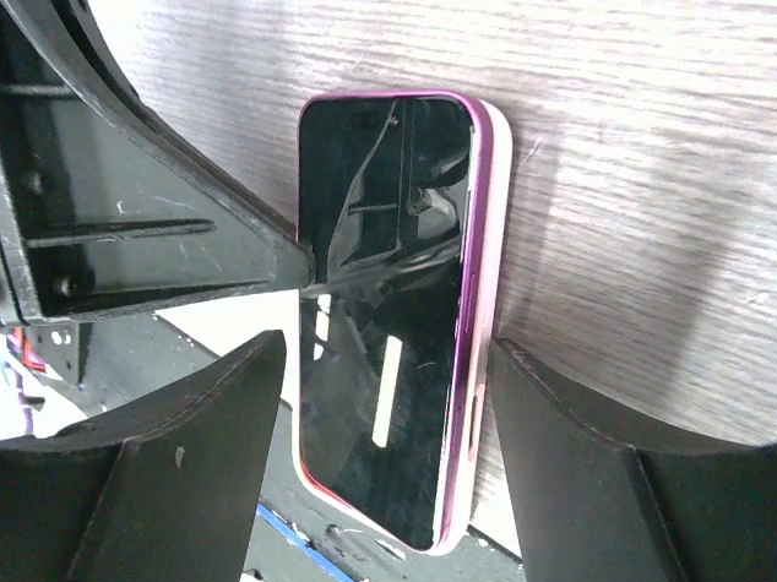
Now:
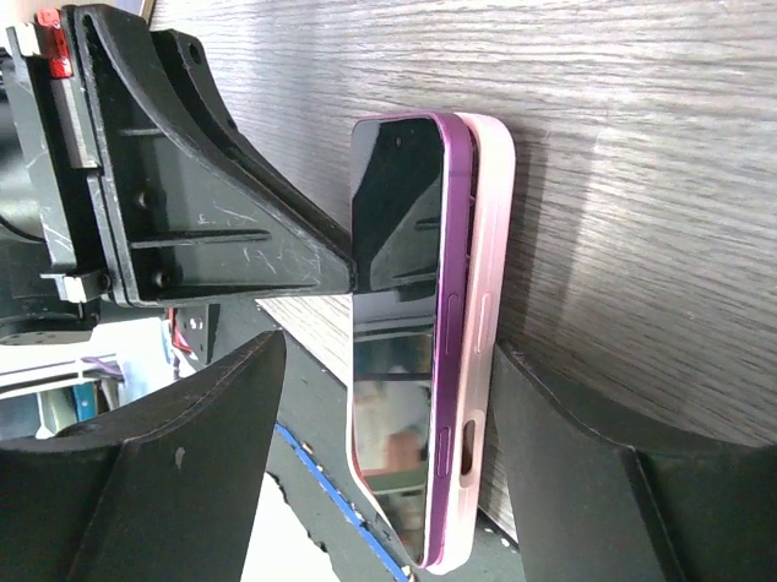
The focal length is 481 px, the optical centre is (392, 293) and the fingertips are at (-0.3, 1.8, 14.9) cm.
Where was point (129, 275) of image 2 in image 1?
[25, 284]
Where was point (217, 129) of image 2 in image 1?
[126, 96]
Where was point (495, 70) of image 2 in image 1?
[478, 74]
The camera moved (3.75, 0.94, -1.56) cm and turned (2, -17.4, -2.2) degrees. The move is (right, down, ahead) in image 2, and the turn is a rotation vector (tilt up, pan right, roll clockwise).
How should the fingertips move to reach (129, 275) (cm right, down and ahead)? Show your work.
In image 1: (25, 284)
Lens distortion: small
With the camera's turn undone = (25, 284) rotated by (-2, 17.4, 2.2) degrees = (218, 292)
Shift in x = 218 - 129 = 89 px
Pixels from centre = 218 - 392 = -174 px
Depth = (focal length * move right - pixels from centre * move ahead) / shift = (481 * 3.75 - (-174) * (-1.56)) / 89 = (1803.75 - 271.44) / 89 = 1532.31 / 89 = 17.2 cm
Right of the camera = (x - centre x) * depth / focal length = (129 - 392) * 17.2 / 481 = -9.4 cm
Down from the camera = (y - centre y) * depth / focal length = (275 - 293) * 17.2 / 481 = -0.6 cm
From the fingertips = (right, down, depth) - fingertips = (-9.4, -0.6, 17.2) - (-0.3, 1.8, 14.9) = (-9.1, -2.4, 2.3) cm
Between the fingers? no
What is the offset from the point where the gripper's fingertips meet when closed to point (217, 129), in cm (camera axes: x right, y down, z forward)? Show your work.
In image 1: (126, 96)
Lens distortion: small
With the camera's turn undone = (126, 96) rotated by (-2, 17.4, 2.2) degrees = (302, 128)
Shift in x = 302 - 217 = 85 px
Pixels from centre = 302 - 392 = -90 px
Depth = (focal length * move right - pixels from centre * move ahead) / shift = (481 * 3.75 - (-90) * (-1.56)) / 85 = (1803.75 - 140.4) / 85 = 1663.35 / 85 = 19.6 cm
Right of the camera = (x - centre x) * depth / focal length = (217 - 392) * 19.6 / 481 = -7.1 cm
Down from the camera = (y - centre y) * depth / focal length = (129 - 293) * 19.6 / 481 = -6.7 cm
From the fingertips = (right, down, depth) - fingertips = (-7.1, -6.7, 19.6) - (-0.3, 1.8, 14.9) = (-6.8, -8.5, 4.7) cm
Between the fingers? no
